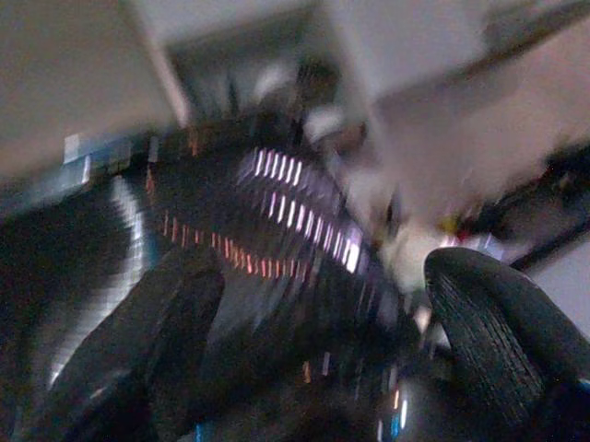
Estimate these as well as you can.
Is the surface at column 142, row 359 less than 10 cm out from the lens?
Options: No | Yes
Yes
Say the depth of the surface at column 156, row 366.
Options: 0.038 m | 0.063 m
0.063 m
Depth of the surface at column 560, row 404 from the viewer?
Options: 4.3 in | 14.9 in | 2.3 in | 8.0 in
2.3 in
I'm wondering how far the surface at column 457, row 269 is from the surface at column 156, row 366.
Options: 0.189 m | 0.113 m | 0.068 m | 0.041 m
0.068 m
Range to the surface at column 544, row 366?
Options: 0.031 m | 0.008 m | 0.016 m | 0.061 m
0.061 m
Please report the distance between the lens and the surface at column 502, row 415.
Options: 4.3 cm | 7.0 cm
7.0 cm
